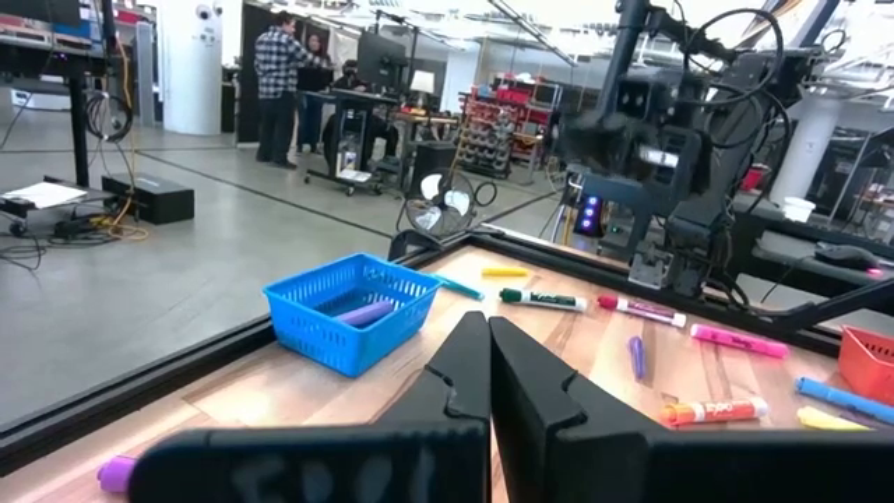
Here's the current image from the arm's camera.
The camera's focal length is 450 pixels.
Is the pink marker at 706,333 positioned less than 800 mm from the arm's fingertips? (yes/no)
Yes.
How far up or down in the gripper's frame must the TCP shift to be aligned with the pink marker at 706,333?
175 mm down.
